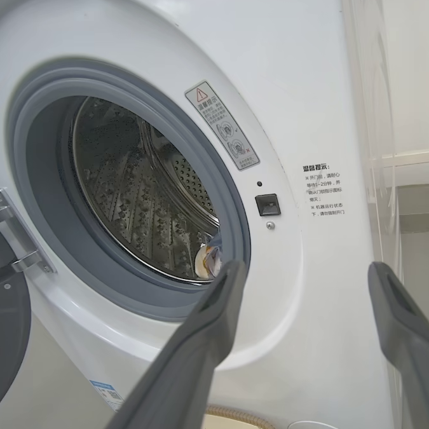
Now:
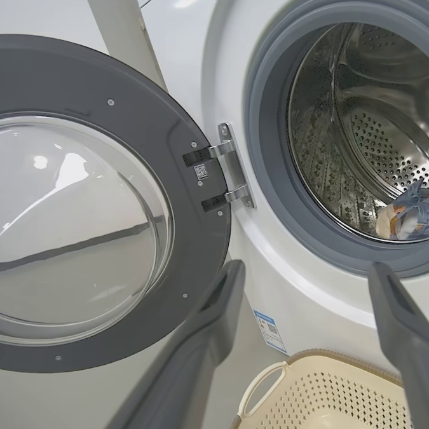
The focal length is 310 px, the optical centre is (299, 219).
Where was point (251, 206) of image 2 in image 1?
[51, 271]
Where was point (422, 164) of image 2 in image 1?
hidden
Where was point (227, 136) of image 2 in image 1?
[3, 203]
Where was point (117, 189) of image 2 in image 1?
out of view
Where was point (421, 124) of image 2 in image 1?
hidden
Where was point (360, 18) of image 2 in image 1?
[88, 92]
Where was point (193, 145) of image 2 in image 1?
out of view
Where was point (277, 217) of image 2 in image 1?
[80, 279]
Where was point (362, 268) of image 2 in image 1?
[171, 316]
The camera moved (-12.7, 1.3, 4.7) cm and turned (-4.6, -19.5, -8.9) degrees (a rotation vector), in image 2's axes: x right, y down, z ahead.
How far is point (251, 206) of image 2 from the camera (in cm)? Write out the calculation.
Same point in image 1: (51, 271)
Lens distortion: too large to triangulate
Depth by eye ≈ 51.3 cm
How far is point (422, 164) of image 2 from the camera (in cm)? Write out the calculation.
Same point in image 1: hidden, so can't triangulate
Depth by eye ≈ 62.6 cm
